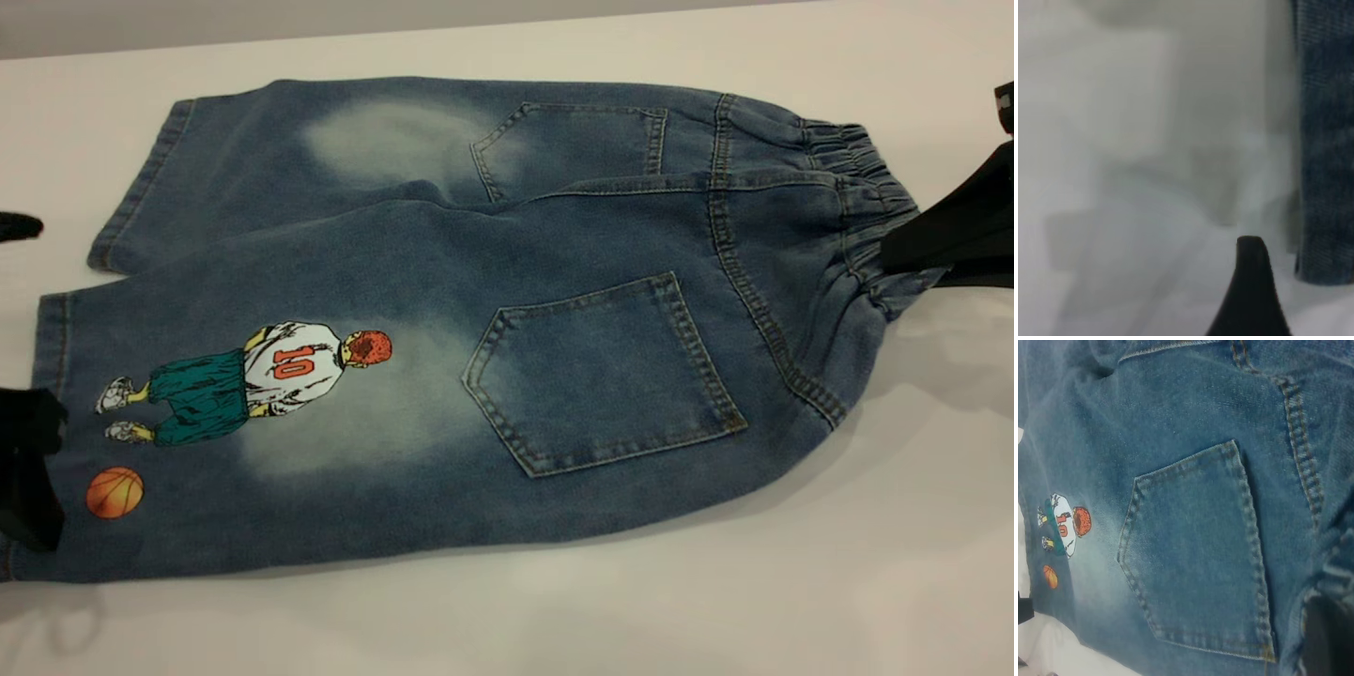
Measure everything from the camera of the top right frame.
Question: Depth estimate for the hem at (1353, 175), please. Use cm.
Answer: 11.7 centimeters

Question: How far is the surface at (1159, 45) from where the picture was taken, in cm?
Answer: 11.9 centimeters

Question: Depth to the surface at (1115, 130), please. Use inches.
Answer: 5.0 inches

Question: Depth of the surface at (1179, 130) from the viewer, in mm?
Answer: 128 millimeters

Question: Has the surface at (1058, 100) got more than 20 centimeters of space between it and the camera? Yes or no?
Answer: no

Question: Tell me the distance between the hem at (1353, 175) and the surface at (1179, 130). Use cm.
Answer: 5.1 centimeters

